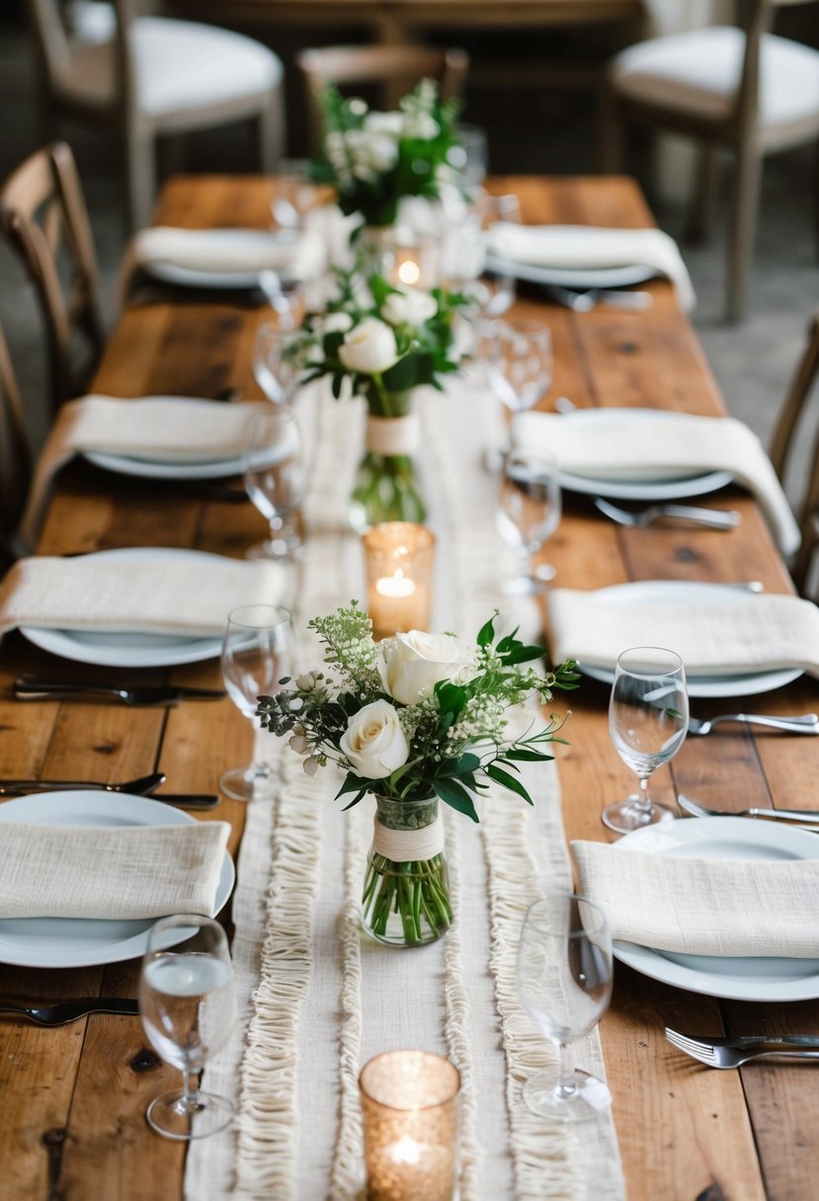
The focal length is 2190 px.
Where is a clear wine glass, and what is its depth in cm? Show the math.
Location: (566, 999)
Edges: (563, 895), (566, 1121)
Apparent size = sqrt((566 - 563)**2 + (1121 - 895)**2) = 226 px
Actual size ~ 15.9 cm
Distance from the camera = focal length * actual size / apparent size = 2190 * 15.9 / 226 = 154.1 cm
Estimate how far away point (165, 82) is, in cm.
447.2
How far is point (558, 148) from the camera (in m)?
5.794
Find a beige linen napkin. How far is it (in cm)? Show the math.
Location: (661, 451)
Edges: (517, 418), (778, 481)
Apparent size = sqrt((778 - 517)**2 + (481 - 418)**2) = 268 px
Actual size ~ 30.0 cm
Distance from the camera = focal length * actual size / apparent size = 2190 * 30.0 / 268 = 245.1 cm
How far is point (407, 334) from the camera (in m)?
2.200
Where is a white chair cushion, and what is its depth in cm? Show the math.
Location: (177, 67)
Edges: (66, 72), (280, 65)
Apparent size = sqrt((280 - 66)**2 + (72 - 65)**2) = 214 px
Actual size ~ 44.8 cm
Distance from the camera = focal length * actual size / apparent size = 2190 * 44.8 / 214 = 458.5 cm
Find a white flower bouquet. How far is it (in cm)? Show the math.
Location: (413, 746)
Edges: (401, 943), (421, 633)
Apparent size = sqrt((421 - 401)**2 + (943 - 633)**2) = 311 px
Actual size ~ 23.7 cm
Distance from the camera = focal length * actual size / apparent size = 2190 * 23.7 / 311 = 166.9 cm
